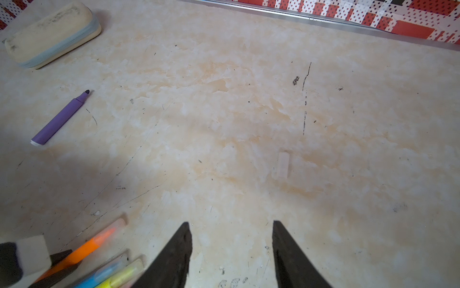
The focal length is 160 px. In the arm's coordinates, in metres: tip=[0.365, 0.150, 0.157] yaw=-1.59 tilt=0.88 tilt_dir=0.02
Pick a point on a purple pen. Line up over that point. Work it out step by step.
Purple pen: pixel (50, 129)
Going straight down, the gripper lands at: (237, 224)
Gap right in the image ≈ -0.332 m
Gap up in the image ≈ 0.141 m
Image right, in the arm's axes = (cos(yaw), sin(yaw)) = (cos(-1.59), sin(-1.59)) = (-0.019, -1.000)
Image up, in the arm's axes = (-sin(yaw), cos(yaw)) = (1.000, -0.019)
Move = gap right × image right + gap up × image up = -0.332 × (-0.019, -1.000) + 0.141 × (1.000, -0.019) = (0.147, 0.329) m
Target = tip + move = (0.365, 0.150) + (0.147, 0.329) = (0.512, 0.479) m
Length of the move = √(0.147² + 0.329²) = 0.360 m
Lined up to begin with (within 0.02 m)? 0.360 ≥ 0.02, so no
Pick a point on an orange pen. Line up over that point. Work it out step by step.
Orange pen: pixel (93, 244)
Going straight down, the gripper lands at: (237, 224)
Gap right in the image ≈ -0.199 m
Gap up in the image ≈ -0.025 m
Image right, in the arm's axes = (cos(yaw), sin(yaw)) = (cos(-1.59), sin(-1.59)) = (-0.019, -1.000)
Image up, in the arm's axes = (-sin(yaw), cos(yaw)) = (1.000, -0.019)
Move = gap right × image right + gap up × image up = -0.199 × (-0.019, -1.000) + (-0.025) × (1.000, -0.019) = (-0.021, 0.199) m
Target = tip + move = (0.365, 0.150) + (-0.021, 0.199) = (0.344, 0.349) m
Length of the move = √((-0.021)² + 0.199²) = 0.200 m
Lined up to begin with (within 0.02 m)? 0.200 ≥ 0.02, so no
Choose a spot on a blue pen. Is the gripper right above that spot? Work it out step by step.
Blue pen: pixel (118, 263)
Going straight down, the gripper lands at: (237, 224)
Gap right in the image ≈ -0.162 m
Gap up in the image ≈ -0.046 m
Image right, in the arm's axes = (cos(yaw), sin(yaw)) = (cos(-1.59), sin(-1.59)) = (-0.019, -1.000)
Image up, in the arm's axes = (-sin(yaw), cos(yaw)) = (1.000, -0.019)
Move = gap right × image right + gap up × image up = -0.162 × (-0.019, -1.000) + (-0.046) × (1.000, -0.019) = (-0.043, 0.163) m
Target = tip + move = (0.365, 0.150) + (-0.043, 0.163) = (0.322, 0.313) m
Length of the move = √((-0.043)² + 0.163²) = 0.169 m
Lined up (within 0.02 m)? 0.169 ≥ 0.02, so no
